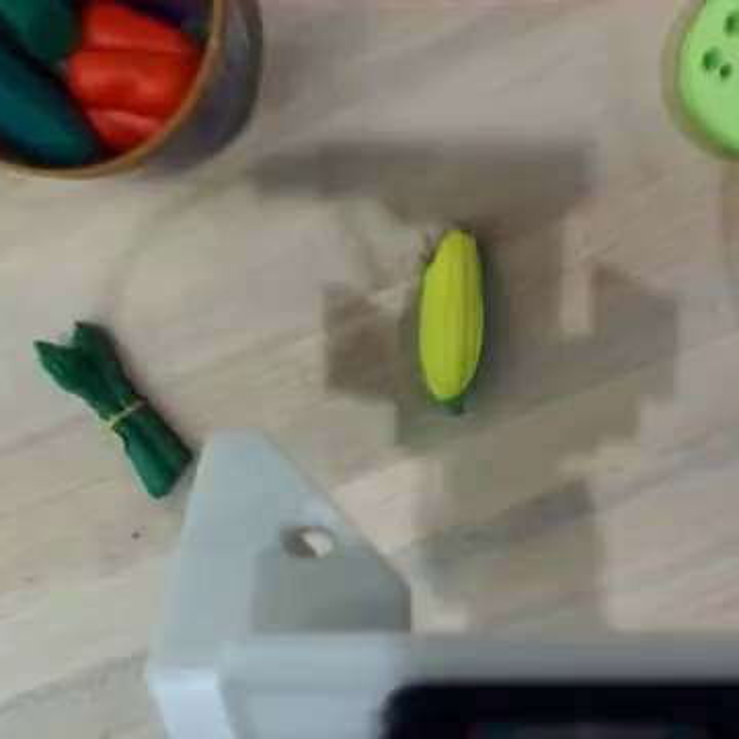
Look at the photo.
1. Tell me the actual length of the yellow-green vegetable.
3.7 inches.
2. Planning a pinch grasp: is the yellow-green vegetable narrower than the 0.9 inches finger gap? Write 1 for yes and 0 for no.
0
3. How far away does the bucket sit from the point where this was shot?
13.4 inches.
